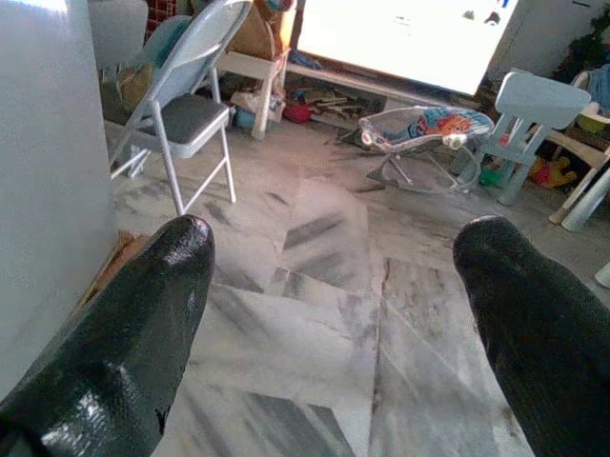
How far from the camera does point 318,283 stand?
4.113ft

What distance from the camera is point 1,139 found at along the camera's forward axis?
1.576 ft

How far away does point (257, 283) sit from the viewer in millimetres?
1195

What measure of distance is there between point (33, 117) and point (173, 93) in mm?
619

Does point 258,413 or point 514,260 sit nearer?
point 514,260

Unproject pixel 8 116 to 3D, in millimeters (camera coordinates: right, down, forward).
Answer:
(-375, -136, 485)

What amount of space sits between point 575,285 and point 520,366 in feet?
0.061

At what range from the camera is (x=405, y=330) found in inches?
45.86

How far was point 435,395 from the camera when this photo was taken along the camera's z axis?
1.001 m

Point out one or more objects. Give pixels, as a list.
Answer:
- pale blue small chair [539,109]

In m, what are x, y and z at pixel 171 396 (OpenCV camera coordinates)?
(-0.027, 0.035, 0.078)

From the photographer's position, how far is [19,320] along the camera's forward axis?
566mm

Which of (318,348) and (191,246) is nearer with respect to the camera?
(191,246)

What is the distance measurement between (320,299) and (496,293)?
1.135m

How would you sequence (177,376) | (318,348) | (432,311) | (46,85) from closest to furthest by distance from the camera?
1. (177,376)
2. (46,85)
3. (318,348)
4. (432,311)

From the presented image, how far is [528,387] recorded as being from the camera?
0.074 metres

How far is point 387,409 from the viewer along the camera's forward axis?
94.3cm

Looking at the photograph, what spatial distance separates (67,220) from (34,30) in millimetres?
293
